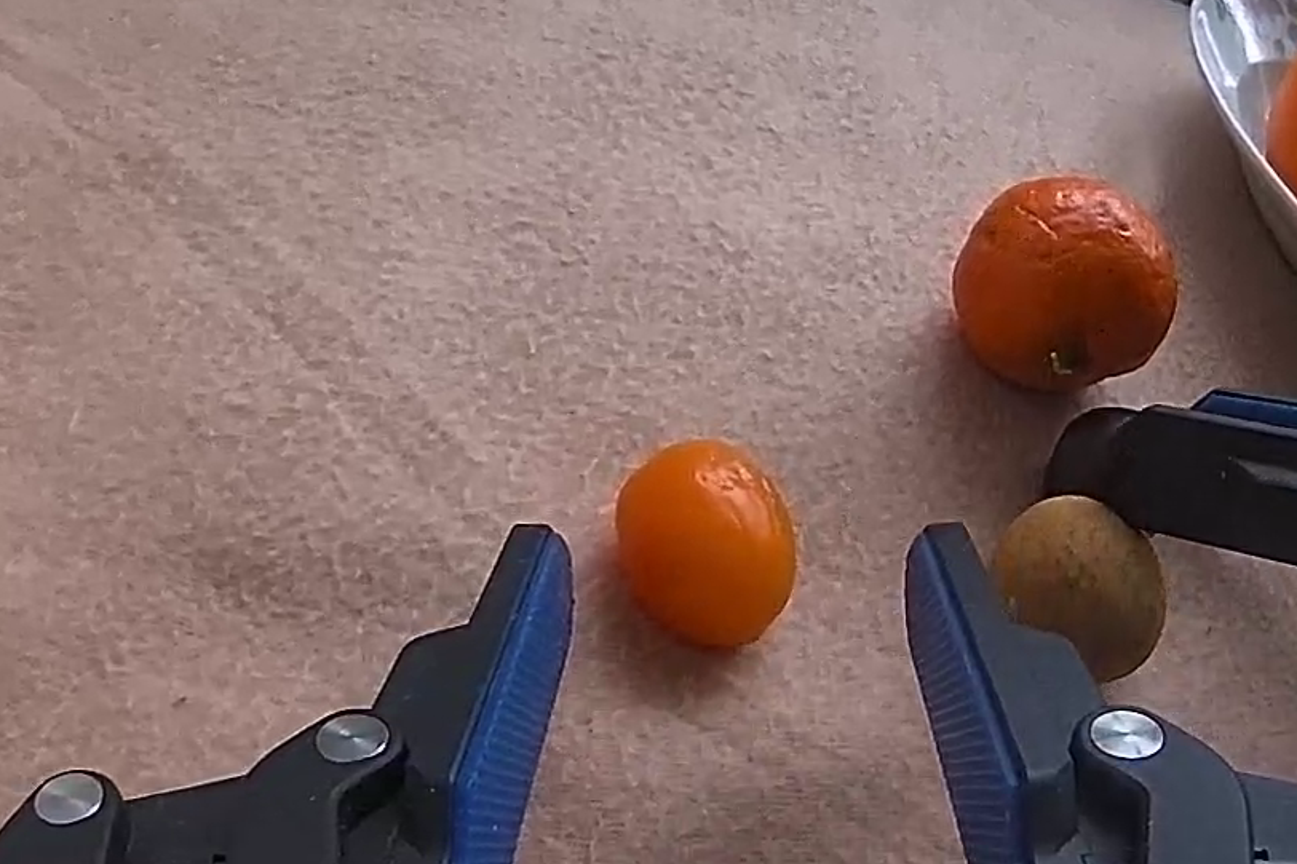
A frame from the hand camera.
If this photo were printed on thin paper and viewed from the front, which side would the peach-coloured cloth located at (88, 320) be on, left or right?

left

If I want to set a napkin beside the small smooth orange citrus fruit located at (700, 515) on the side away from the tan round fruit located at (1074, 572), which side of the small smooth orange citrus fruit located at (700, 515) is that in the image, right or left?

left

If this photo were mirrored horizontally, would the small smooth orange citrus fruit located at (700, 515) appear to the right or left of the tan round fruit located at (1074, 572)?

right

